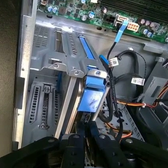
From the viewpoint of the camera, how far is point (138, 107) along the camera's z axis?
1.041ft

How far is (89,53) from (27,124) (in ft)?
0.427

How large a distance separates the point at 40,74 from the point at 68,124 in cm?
15.7

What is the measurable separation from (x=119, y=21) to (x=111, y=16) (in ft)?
0.049

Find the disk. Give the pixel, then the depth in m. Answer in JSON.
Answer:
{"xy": [92, 94], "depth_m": 0.148}

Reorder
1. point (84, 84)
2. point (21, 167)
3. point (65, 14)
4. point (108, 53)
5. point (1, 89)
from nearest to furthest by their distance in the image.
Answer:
1. point (21, 167)
2. point (1, 89)
3. point (84, 84)
4. point (65, 14)
5. point (108, 53)

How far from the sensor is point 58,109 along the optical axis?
0.260 meters

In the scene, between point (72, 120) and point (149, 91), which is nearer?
point (72, 120)

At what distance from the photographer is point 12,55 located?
100 millimetres

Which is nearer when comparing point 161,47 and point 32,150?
point 32,150

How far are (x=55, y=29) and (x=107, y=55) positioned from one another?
0.337ft

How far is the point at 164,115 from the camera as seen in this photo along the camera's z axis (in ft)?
1.026

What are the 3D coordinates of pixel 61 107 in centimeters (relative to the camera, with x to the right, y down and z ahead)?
(-2.3, 2.5, 16.0)

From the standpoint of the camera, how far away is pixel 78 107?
0.505ft

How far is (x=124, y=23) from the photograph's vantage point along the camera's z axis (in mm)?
239

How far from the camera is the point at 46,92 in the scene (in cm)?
29.0

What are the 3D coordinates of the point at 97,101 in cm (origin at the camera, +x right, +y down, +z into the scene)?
(1.3, 1.7, 15.5)

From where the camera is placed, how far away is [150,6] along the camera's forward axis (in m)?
0.246
